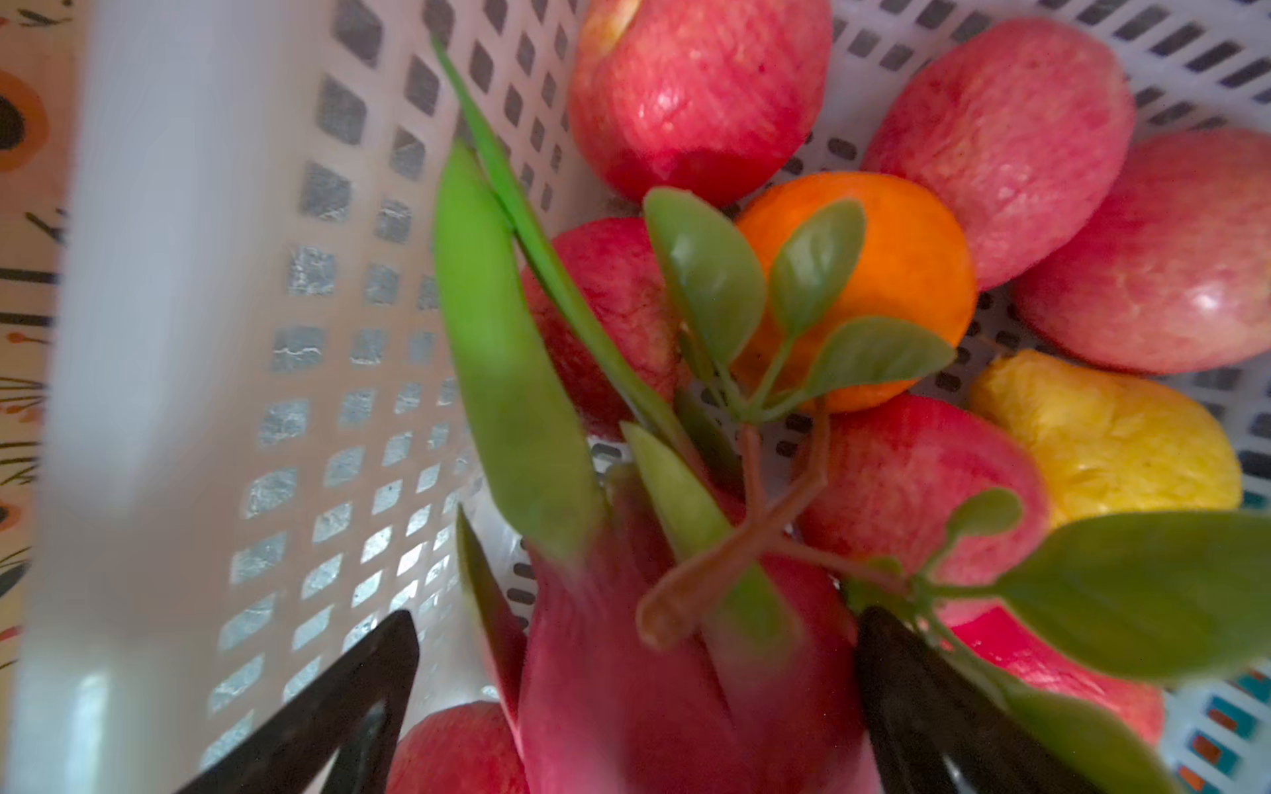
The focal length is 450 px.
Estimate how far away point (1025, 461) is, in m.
0.11
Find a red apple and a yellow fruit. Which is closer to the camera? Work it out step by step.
Red apple: pixel (699, 78), depth ≈ 8.7 cm
Yellow fruit: pixel (1127, 444), depth ≈ 11.3 cm
Comparison: 8.7 < 11.3
Closer to the camera: red apple
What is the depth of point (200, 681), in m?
0.07
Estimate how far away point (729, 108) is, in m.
0.09
